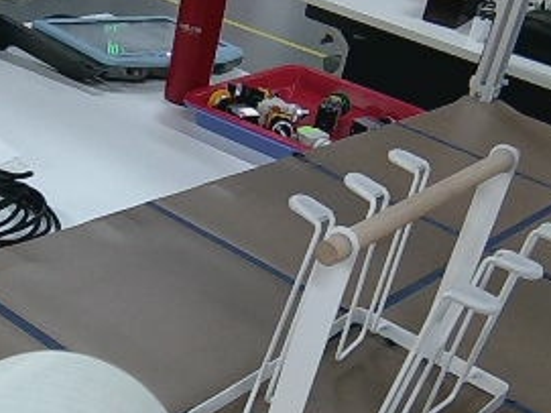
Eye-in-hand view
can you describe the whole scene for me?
a white wire rack with a wooden dowel across the top stands on a brown covering marked with dark blue lines. behind it, a red tray stacked on a blue one holds a jumble of small items, next to a red upright object and a tablet-like device on a white surface. there's also some coiled black cable at the left and a rounded white object in the bottom left corner.

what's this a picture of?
it shows a white rack with a wooden bar standing on a brown surface with blue lines, with a red tray of small parts and a tablet-like device behind it.

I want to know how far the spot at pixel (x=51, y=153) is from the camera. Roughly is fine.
1.13 m

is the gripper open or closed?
can't tell, since no gripper fingers are clearly visible here.

